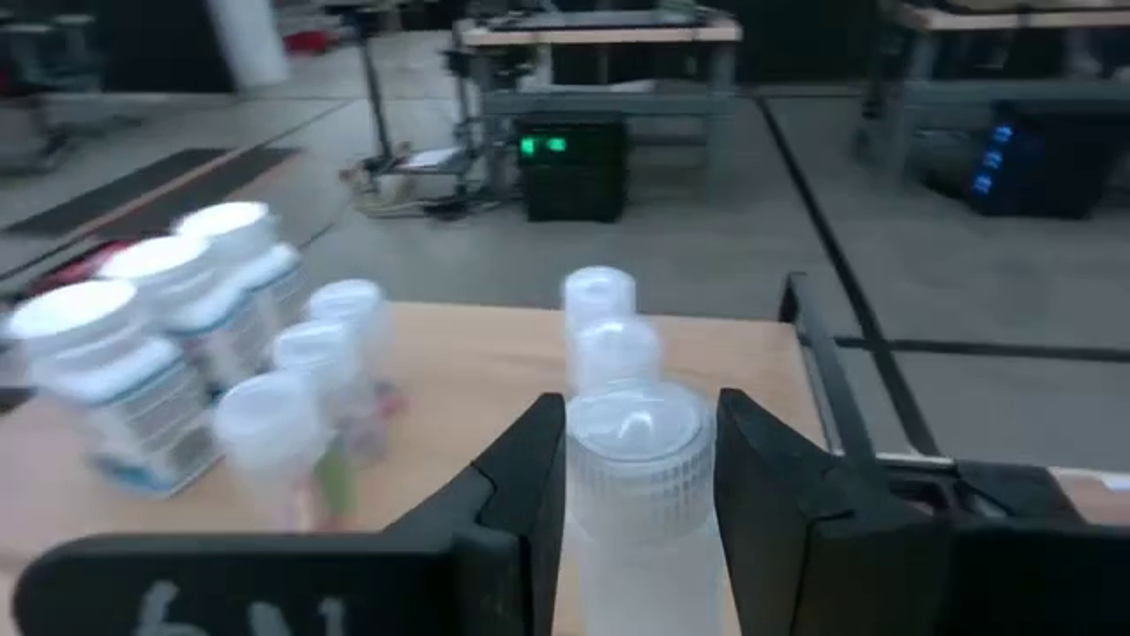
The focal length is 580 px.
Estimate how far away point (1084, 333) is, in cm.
184.1
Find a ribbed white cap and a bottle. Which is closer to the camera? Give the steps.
Ribbed white cap: pixel (641, 430), depth: about 10.9 cm
Bottle: pixel (108, 364), depth: about 21.5 cm
Comparison: 10.9 < 21.5
Answer: ribbed white cap
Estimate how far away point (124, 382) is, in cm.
21.6
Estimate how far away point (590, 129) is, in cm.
259.5
